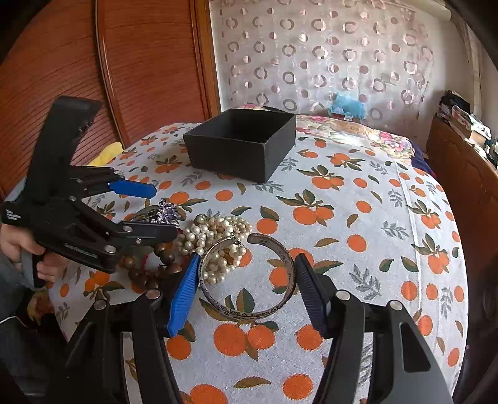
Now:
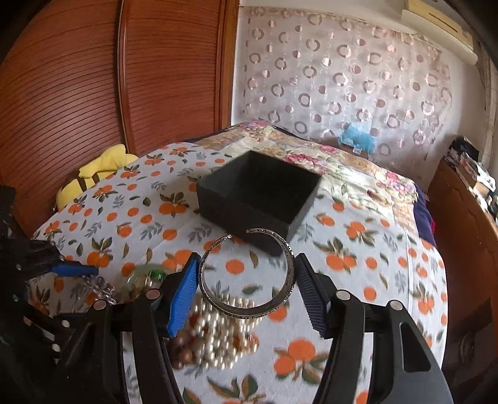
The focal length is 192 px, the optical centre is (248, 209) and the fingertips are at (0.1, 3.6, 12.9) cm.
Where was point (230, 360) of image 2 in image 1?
[222, 273]
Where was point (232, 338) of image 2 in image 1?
[223, 252]
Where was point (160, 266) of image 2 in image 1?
[156, 207]
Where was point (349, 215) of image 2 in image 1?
[332, 148]
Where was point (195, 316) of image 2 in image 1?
[184, 235]
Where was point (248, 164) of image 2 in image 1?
[231, 120]
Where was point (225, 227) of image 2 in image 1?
[214, 169]
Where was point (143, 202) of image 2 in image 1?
[140, 170]
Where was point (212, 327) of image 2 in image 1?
[201, 239]
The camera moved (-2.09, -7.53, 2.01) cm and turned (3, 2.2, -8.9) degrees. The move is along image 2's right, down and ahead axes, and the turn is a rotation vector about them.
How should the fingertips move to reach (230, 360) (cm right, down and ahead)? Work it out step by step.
Match in image 1: (222, 273)
Lens distortion: too large to triangulate
Estimated depth ≈ 12.8 cm
Right of the camera ≈ -1.5 cm
Down from the camera ≈ 13.0 cm
Offset = (right, down, depth) - fingertips = (-1.5, 13.0, 12.8) - (0.1, 3.6, 12.9) = (-1.6, 9.4, -0.1) cm
Would closing now pinch that exact spot? no
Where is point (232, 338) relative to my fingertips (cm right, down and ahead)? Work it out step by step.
Match in image 1: (223, 252)
Lens distortion: too large to triangulate
Estimated depth ≈ 13.9 cm
Right of the camera ≈ -1.3 cm
Down from the camera ≈ 11.2 cm
Offset = (right, down, depth) - fingertips = (-1.3, 11.2, 13.9) - (0.1, 3.6, 12.9) = (-1.4, 7.6, 1.0) cm
Would closing now pinch that exact spot? no
